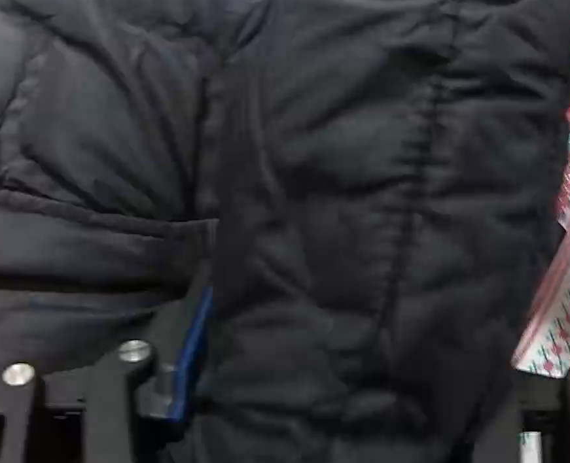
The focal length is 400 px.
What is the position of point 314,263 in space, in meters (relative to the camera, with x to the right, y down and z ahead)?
(0.005, 0.005, 0.069)

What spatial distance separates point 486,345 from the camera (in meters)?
0.061

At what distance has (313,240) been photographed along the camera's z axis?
0.069 metres

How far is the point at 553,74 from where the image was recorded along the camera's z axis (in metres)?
0.056

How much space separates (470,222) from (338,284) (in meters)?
0.024

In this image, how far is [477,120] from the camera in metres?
0.058

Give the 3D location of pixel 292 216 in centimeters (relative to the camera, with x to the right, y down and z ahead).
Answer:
(0.1, -0.3, 7.2)

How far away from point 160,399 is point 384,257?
2.01 inches

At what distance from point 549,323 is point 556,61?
0.151 meters

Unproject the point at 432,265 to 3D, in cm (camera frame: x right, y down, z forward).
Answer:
(2.3, 0.6, 6.1)

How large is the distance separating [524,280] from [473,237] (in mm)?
14

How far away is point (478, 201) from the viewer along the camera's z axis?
0.197 ft

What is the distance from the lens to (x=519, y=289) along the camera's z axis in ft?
0.203

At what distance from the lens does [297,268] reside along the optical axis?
71 mm

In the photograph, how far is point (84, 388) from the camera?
0.241 ft

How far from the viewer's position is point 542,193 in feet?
0.198

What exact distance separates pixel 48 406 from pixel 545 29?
12.1cm

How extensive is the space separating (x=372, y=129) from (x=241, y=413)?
5.7 cm
